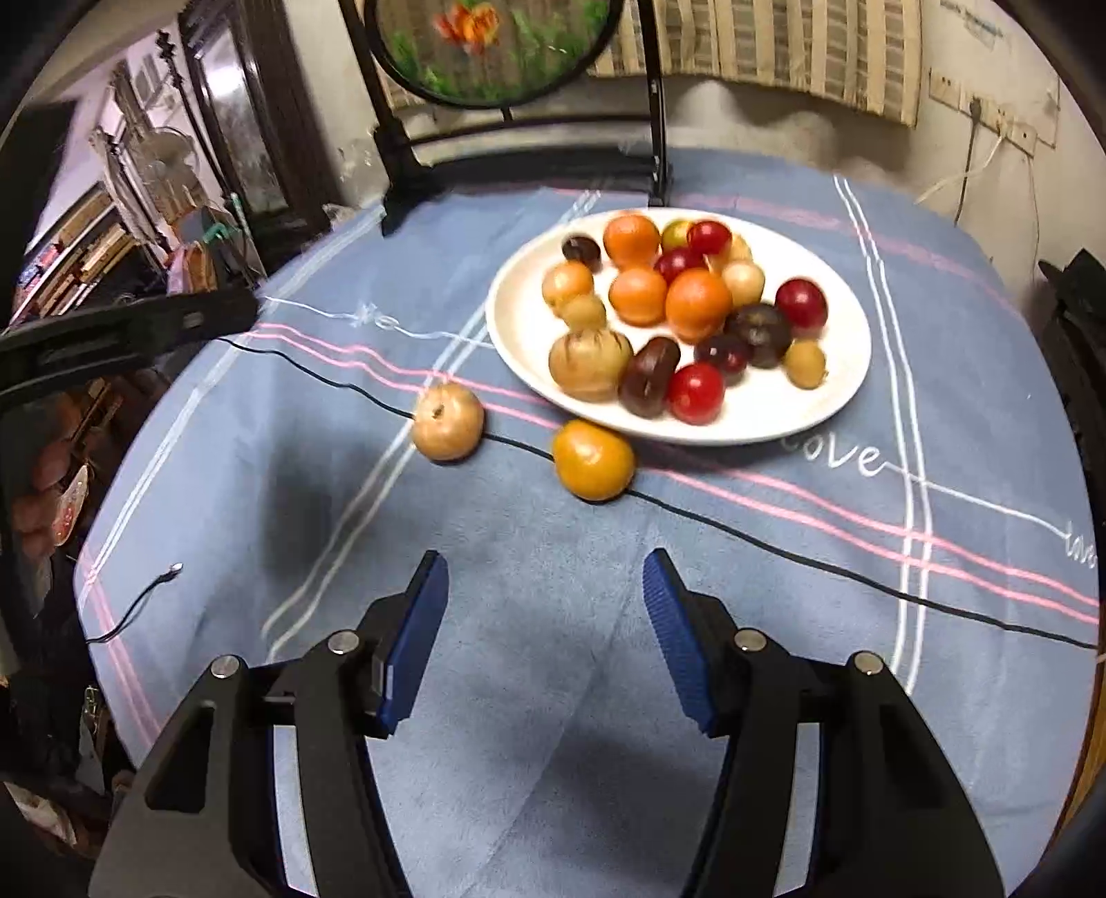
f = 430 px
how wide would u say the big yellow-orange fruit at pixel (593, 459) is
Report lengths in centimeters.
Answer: Approximately 4.2cm.
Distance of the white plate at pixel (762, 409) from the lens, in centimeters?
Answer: Looks like 21.6cm.
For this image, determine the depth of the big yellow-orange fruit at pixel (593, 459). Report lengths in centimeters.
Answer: About 19.9cm from the camera.
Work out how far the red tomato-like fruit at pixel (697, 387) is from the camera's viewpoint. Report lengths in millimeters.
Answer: It's about 200mm away.
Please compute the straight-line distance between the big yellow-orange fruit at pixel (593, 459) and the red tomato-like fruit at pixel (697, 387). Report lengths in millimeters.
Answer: Best guess: 63mm.
